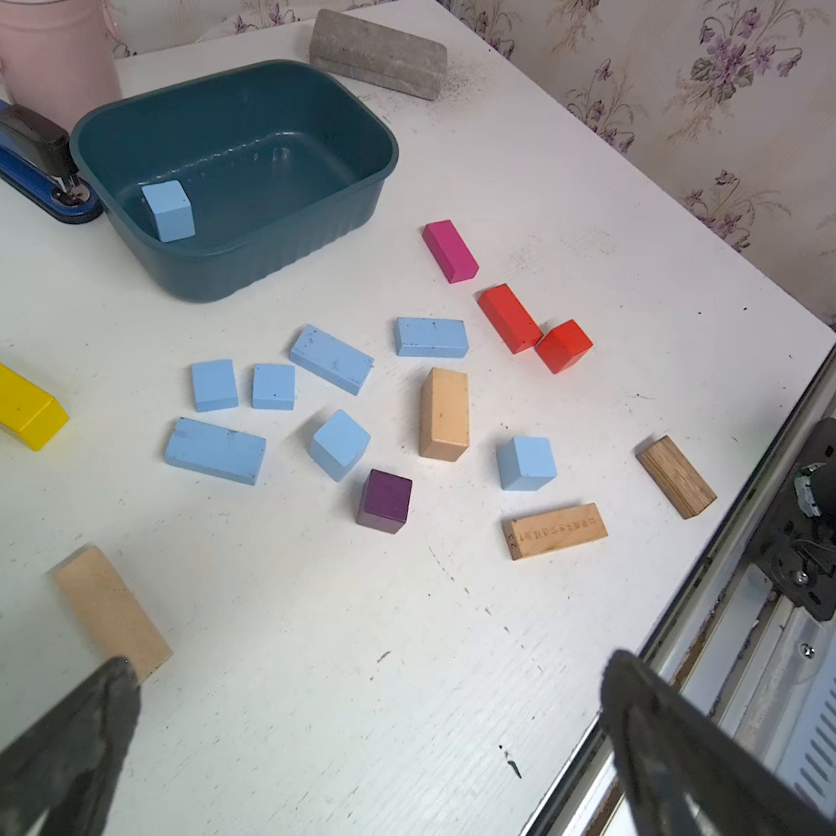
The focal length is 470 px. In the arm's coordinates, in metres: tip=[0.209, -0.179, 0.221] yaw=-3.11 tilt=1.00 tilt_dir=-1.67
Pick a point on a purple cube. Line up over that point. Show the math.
Purple cube: pixel (385, 500)
Going straight down, the gripper lands at: (308, 690)
Gap right in the picture ≈ 0.043 m
Gap up in the picture ≈ 0.103 m
Picture right, in the arm's axes = (cos(yaw), sin(yaw)) = (cos(-3.11), sin(-3.11)) = (-1.000, -0.032)
Picture up, in the arm's axes = (-sin(yaw), cos(yaw)) = (0.032, -1.000)
Move = gap right × picture right + gap up × picture up = 0.043 × (-1.000, -0.032) + 0.103 × (0.032, -1.000) = (-0.040, -0.104) m
Goal = tip + move = (0.209, -0.179) + (-0.040, -0.104) = (0.169, -0.283) m
Distance to move = √((-0.040)² + (-0.104)²) = 0.111 m
Already lined up (within 0.02 m)? 0.111 ≥ 0.02, so no
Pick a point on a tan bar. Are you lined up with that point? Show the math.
Tan bar: pixel (113, 622)
Going straight down, the gripper lands at: (308, 690)
Gap right in the picture ≈ -0.110 m
Gap up in the picture ≈ 0.031 m
Picture right, in the arm's axes = (cos(yaw), sin(yaw)) = (cos(-3.11), sin(-3.11)) = (-1.000, -0.032)
Picture up, in the arm's axes = (-sin(yaw), cos(yaw)) = (0.032, -1.000)
Move = gap right × picture right + gap up × picture up = -0.110 × (-1.000, -0.032) + 0.031 × (0.032, -1.000) = (0.111, -0.027) m
Goal = tip + move = (0.209, -0.179) + (0.111, -0.027) = (0.320, -0.206) m
Distance to move = √(0.111² + (-0.027)²) = 0.114 m
Lined up (within 0.02 m)? 0.114 ≥ 0.02, so no
